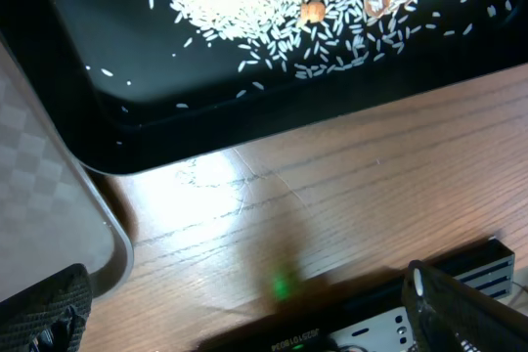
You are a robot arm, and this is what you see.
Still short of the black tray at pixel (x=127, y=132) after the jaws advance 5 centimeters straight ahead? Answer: yes
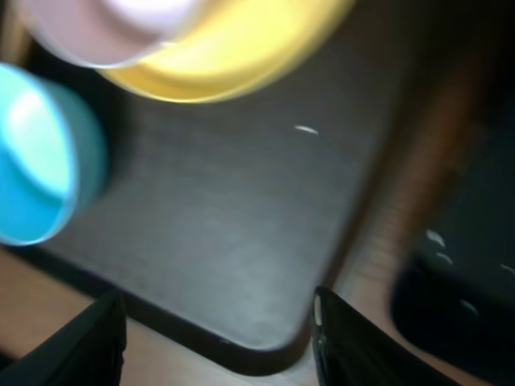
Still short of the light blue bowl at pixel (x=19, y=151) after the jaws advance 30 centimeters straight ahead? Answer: no
